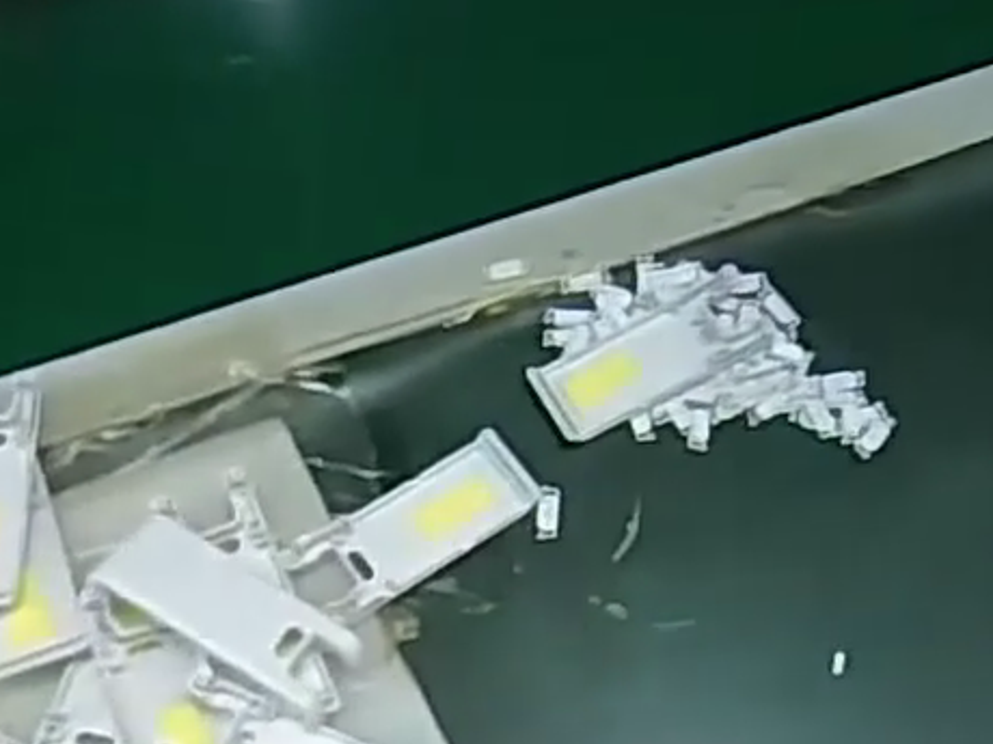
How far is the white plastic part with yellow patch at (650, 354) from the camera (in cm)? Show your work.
Opposite edges: (553, 423), (765, 314)
True size ≈ 10.5 cm
Apparent size = √((765 - 553)² + (423 - 314)²) = 238 px
Focal length ≈ 1440 px
Distance from the camera = focal length × true size / apparent size = 1440 × 10.5 / 238 = 63.5 cm
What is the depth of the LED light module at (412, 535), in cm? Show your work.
Opposite edges: (291, 573), (508, 445)
True size ≈ 10.4 cm
Apparent size = √((508 - 291)² + (573 - 445)²) = 252 px
Distance from the camera = focal length × true size / apparent size = 1440 × 10.4 / 252 = 59.4 cm
